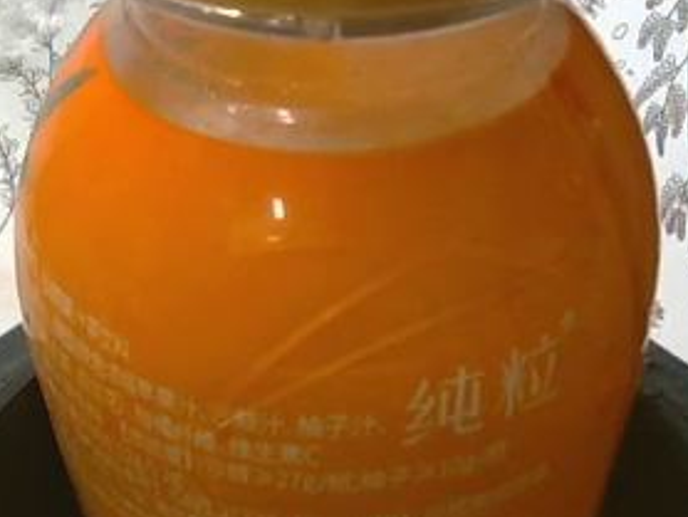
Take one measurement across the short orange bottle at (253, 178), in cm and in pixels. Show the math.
Physical span ≈ 5.5 cm
Opposite edges: (23, 178), (654, 178)
Span in pixels = 654 − 23 = 631 px
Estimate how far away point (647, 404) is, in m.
0.10
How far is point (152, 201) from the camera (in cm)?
7.1
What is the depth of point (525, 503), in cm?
8.6
